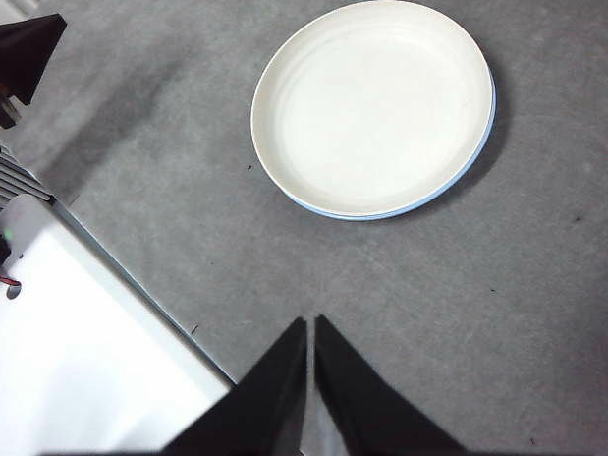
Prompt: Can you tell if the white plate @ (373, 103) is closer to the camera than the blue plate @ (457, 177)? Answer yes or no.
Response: no

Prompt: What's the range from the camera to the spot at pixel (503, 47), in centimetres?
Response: Roughly 38.3 cm.

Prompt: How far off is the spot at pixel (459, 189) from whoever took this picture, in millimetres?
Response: Its depth is about 351 mm.

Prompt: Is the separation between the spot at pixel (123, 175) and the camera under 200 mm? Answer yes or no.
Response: no

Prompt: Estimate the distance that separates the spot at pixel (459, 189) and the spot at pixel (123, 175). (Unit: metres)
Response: approx 0.341 m

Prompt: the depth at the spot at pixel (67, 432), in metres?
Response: 0.386 m or so.

